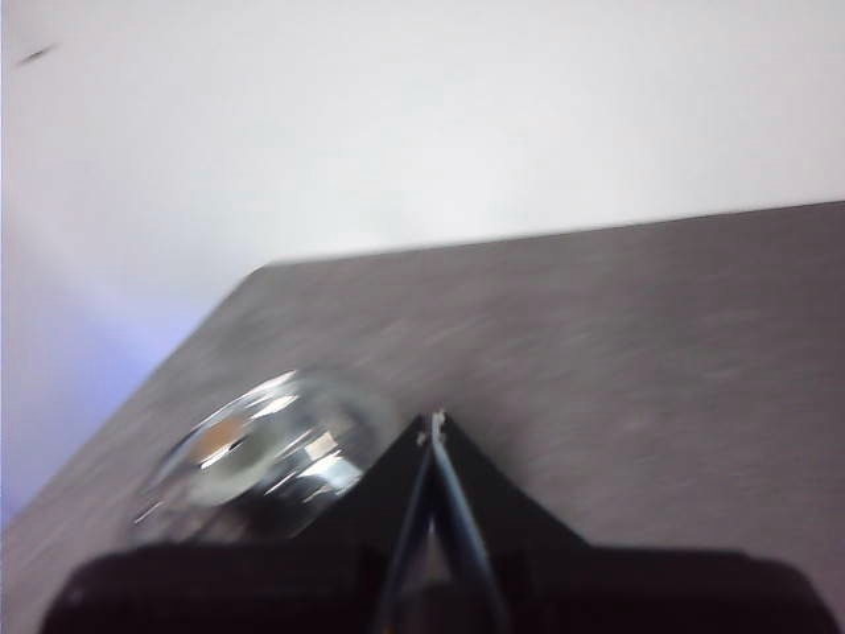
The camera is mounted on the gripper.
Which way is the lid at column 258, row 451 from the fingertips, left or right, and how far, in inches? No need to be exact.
left 5in
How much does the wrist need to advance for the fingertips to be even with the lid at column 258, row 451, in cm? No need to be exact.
25cm
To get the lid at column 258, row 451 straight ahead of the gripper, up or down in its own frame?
down
